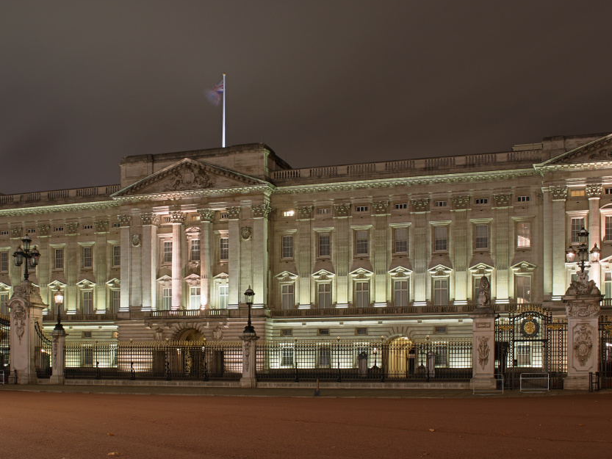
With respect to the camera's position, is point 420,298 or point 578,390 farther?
point 420,298

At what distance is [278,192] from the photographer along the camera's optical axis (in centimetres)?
5727

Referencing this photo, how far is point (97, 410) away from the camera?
1999 centimetres

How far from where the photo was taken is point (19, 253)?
3172cm

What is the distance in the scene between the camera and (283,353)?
52.8m

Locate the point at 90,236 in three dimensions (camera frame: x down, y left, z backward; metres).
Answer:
(0.61, 17.84, -61.81)

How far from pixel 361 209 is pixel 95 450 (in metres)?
44.4

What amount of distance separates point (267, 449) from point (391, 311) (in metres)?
41.6

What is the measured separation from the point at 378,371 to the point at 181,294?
2369 cm

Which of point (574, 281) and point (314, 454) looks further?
point (574, 281)

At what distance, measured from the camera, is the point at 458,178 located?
53.6 m

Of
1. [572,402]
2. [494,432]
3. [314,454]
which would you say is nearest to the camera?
[314,454]

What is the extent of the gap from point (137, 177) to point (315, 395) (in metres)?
36.0

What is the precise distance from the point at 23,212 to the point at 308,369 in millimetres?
31654

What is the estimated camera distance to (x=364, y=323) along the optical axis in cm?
5406

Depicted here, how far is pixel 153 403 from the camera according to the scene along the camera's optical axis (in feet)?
74.1

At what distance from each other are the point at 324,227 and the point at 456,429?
41.3 meters

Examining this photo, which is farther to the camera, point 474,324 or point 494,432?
point 474,324

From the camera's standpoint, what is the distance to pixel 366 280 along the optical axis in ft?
182

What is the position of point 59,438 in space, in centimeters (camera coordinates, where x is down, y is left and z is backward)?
(392, 462, -1395)

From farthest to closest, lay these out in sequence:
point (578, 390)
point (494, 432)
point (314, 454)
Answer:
point (578, 390), point (494, 432), point (314, 454)

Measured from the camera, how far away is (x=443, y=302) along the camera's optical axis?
53.7m

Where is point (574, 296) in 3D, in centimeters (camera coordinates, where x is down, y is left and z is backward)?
(239, -958, -2743)
